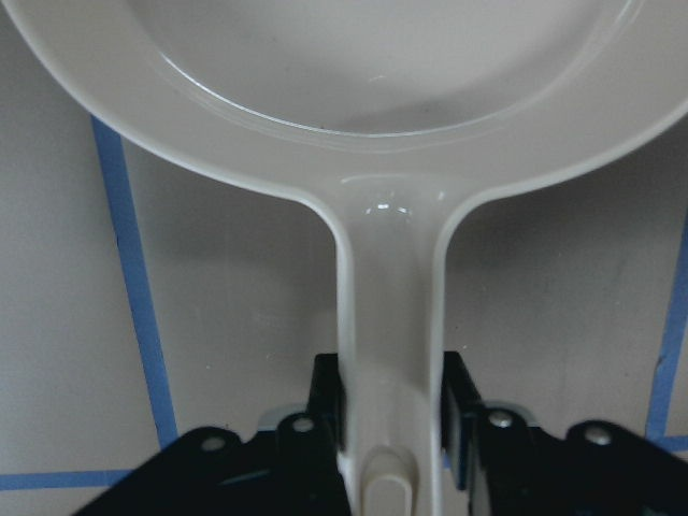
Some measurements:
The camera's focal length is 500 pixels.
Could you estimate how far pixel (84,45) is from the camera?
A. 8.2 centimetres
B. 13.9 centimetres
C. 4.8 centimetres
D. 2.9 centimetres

B. 13.9 centimetres

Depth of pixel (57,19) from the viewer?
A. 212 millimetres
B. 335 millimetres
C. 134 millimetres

C. 134 millimetres

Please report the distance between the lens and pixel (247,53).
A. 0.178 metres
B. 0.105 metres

A. 0.178 metres

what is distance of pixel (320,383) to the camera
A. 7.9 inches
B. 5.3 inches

B. 5.3 inches

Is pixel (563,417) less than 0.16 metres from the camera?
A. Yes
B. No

B. No

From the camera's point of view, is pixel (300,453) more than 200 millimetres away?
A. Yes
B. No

B. No

